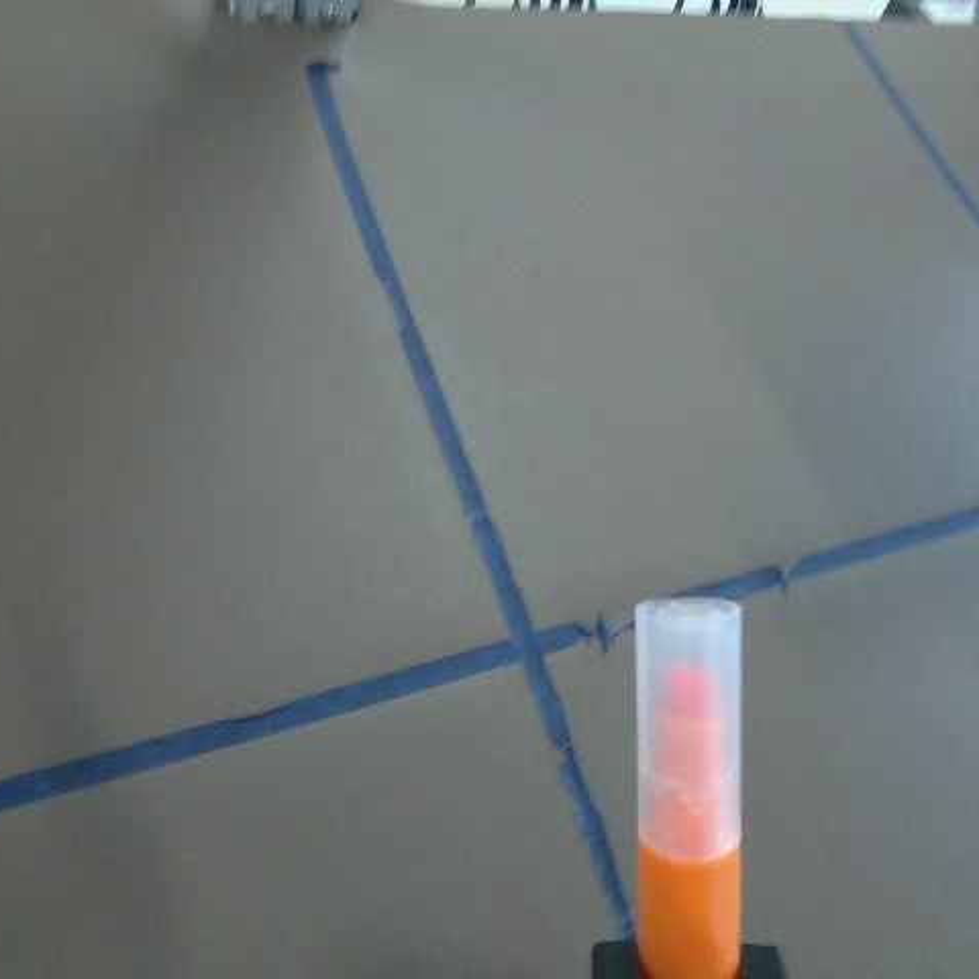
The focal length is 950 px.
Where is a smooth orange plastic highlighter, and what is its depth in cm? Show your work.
Location: (688, 637)
Edges: (640, 789), (740, 789)
Apparent size = 740 − 640 = 100 px
Actual size ≈ 1.4 cm
Distance from the camera = focal length × actual size ÷ apparent size = 950 × 1.4 ÷ 100 = 13.3 cm
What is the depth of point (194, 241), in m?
0.435
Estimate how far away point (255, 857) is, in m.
0.307
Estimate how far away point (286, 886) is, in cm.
30.5
